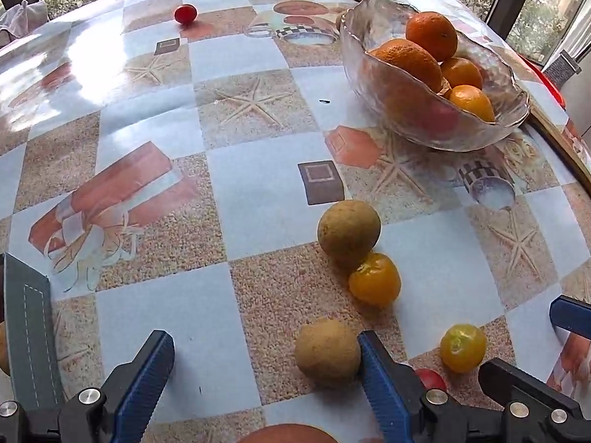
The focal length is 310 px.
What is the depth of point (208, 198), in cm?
14.6
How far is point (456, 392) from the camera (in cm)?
11.2
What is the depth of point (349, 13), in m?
0.140
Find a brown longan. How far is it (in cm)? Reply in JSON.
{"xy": [327, 350], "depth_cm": 10.2}
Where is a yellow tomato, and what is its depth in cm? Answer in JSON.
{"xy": [373, 278], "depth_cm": 11.3}
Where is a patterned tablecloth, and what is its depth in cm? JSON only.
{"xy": [162, 123], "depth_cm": 16.5}
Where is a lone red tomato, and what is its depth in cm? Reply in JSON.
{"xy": [184, 13], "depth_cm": 20.3}
